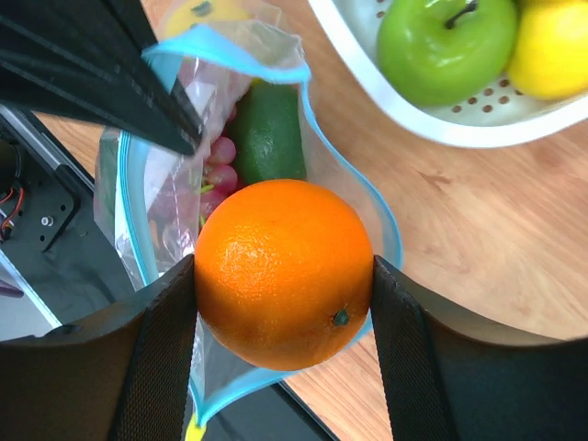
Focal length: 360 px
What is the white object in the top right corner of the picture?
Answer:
It is a white bowl or basket with small holes, holding fruit.
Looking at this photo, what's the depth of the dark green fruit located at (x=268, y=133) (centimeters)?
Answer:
22.7 centimeters
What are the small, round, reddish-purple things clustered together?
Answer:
Grapes
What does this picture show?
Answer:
A gripper holds an orange over an open blue-rimmed bag with produce inside, on a wooden surface beside a white bowl of fruit.
